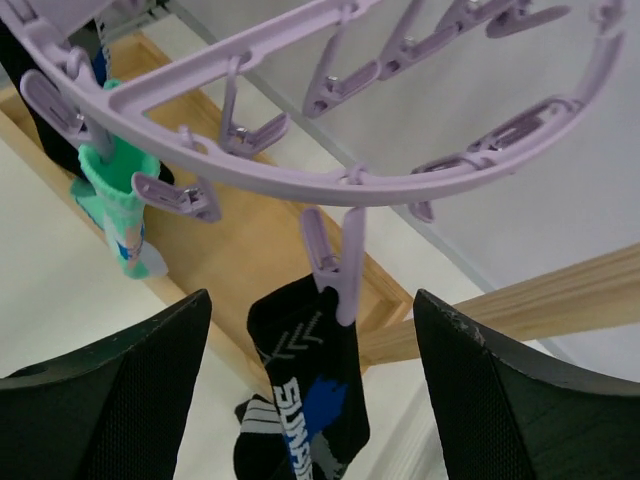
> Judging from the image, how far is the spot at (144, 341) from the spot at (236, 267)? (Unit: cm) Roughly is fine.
46 cm.
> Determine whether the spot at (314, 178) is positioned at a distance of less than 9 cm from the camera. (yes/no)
No.
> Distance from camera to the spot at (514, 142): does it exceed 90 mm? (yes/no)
Yes.
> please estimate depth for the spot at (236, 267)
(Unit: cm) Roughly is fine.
54 cm.
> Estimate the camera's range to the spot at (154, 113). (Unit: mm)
585 mm.
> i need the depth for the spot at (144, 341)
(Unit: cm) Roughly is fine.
9 cm.
